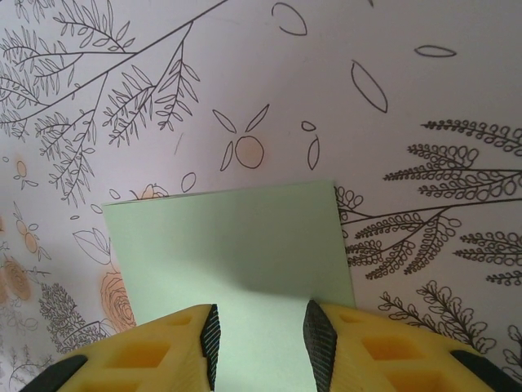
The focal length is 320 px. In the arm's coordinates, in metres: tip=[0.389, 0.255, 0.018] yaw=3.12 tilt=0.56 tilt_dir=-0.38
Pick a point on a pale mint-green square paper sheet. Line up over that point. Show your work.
Pale mint-green square paper sheet: pixel (254, 252)
Where the gripper would land: (276, 307)
Offset right in the image ≈ -0.007 m
Offset up in the image ≈ 0.018 m
Image right, in the arm's axes = (cos(yaw), sin(yaw)) = (cos(3.12), sin(3.12)) = (-1.000, 0.022)
Image up, in the arm's axes = (-sin(yaw), cos(yaw)) = (-0.022, -1.000)
Move = offset right * image right + offset up * image up = -0.007 * (-1.000, 0.022) + 0.018 * (-0.022, -1.000) = (0.007, -0.018) m
New position = tip + move = (0.389, 0.255) + (0.007, -0.018) = (0.396, 0.237) m
Length of the move = sqrt(0.007^2 + (-0.018)^2) = 0.019 m
Already lined up (within 0.02 m)? 0.019 < 0.02, so yes
